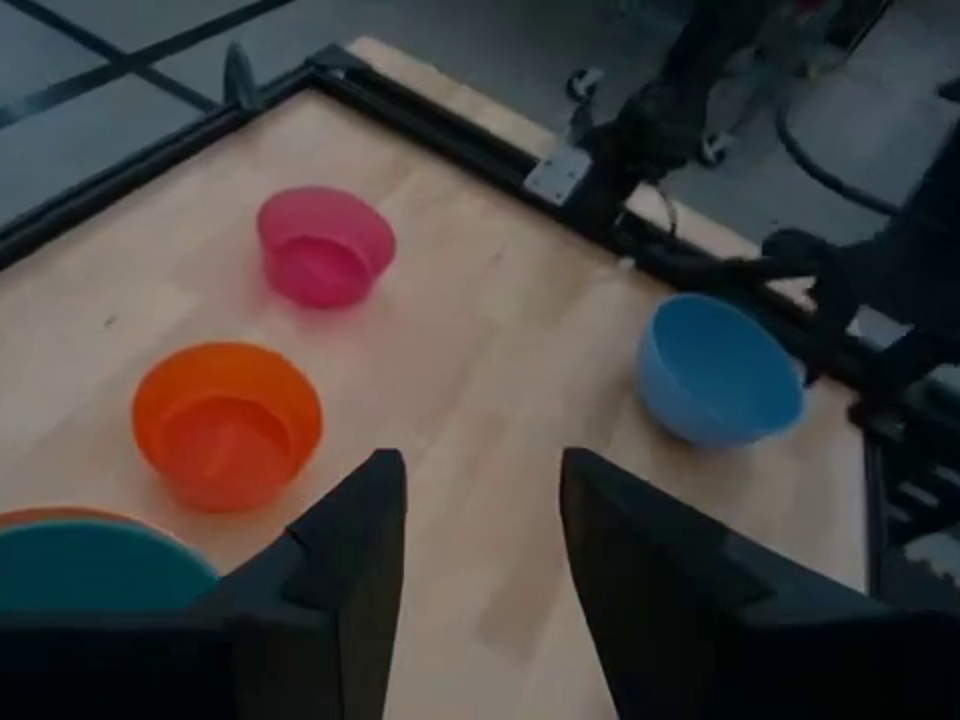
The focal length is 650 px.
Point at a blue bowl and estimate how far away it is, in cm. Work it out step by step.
Location: (717, 371)
Edges: (642, 339), (798, 417)
Size in the image = √((798 - 642)² + (417 - 339)²) = 174 px
True size ≈ 15.0 cm
Distance from the camera = focal length · true size / size in the image = 650 · 15.0 / 174 = 56.0 cm
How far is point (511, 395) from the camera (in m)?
0.56
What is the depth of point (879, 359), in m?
0.71
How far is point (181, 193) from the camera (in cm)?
58.9
